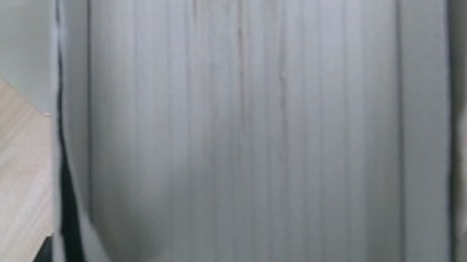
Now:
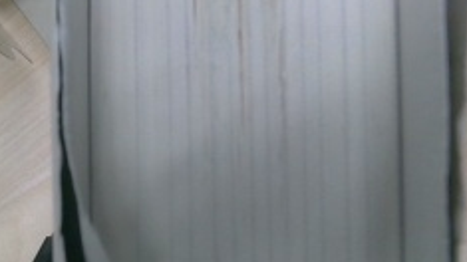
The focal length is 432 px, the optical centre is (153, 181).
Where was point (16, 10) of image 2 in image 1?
out of view
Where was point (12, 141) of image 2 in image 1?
out of view
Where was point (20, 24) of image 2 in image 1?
out of view
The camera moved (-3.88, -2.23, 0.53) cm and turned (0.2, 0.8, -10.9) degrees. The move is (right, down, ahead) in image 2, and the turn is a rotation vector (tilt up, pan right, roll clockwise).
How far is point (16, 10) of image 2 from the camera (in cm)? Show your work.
In image 1: out of view, so can't triangulate
Estimated depth: about 27.5 cm
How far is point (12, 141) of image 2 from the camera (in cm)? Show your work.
In image 1: out of view, so can't triangulate
Estimated depth: about 27.4 cm
